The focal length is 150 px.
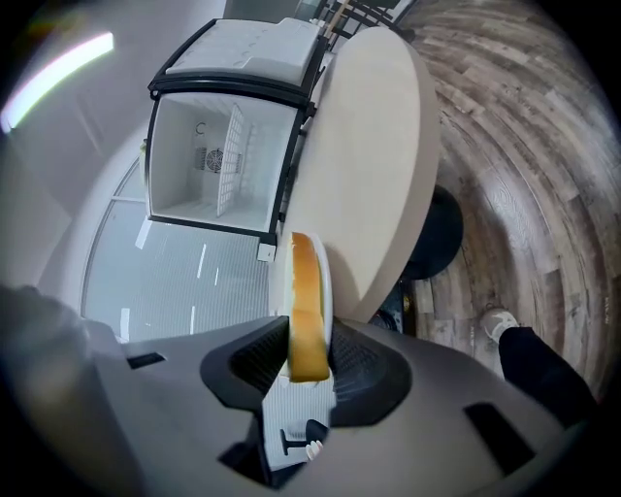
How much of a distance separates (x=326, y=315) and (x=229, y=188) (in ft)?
1.907

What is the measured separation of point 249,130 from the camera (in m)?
0.466

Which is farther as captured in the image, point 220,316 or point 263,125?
point 220,316

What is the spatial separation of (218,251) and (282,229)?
756 mm

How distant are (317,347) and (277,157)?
25.42 inches

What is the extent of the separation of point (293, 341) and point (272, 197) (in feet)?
1.409

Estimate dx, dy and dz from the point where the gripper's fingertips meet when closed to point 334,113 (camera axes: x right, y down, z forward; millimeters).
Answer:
(47, -274, 83)

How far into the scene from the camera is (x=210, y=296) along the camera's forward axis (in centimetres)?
87.3

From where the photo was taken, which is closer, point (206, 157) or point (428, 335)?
point (206, 157)

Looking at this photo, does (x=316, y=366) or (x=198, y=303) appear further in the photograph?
(x=198, y=303)

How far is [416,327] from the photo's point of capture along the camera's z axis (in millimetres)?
655

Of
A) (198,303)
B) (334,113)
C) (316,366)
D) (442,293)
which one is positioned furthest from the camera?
(198,303)

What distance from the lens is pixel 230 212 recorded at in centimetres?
50.4

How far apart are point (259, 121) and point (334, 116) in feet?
1.382

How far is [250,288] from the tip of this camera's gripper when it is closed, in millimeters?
1008

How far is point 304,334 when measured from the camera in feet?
0.305

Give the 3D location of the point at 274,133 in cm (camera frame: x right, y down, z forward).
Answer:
(-14.3, -45.6, 49.1)

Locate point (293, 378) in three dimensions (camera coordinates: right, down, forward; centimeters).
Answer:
(-1.1, 8.9, 8.1)

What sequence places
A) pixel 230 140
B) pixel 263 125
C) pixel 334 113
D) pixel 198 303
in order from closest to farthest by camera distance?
pixel 334 113 < pixel 230 140 < pixel 263 125 < pixel 198 303

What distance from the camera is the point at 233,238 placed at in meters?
1.054

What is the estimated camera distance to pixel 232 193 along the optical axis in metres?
0.557

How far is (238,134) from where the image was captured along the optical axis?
0.405 m

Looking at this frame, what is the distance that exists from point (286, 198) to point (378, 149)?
0.425 m

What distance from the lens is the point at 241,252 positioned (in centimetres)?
104.4

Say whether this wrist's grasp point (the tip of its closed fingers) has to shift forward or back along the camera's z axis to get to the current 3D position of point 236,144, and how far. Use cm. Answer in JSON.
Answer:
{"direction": "forward", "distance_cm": 31.8}

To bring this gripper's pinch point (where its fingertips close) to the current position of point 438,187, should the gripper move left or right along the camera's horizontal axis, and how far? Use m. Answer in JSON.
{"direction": "right", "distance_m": 0.668}

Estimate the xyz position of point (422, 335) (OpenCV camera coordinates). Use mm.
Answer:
(607, 473, 609)
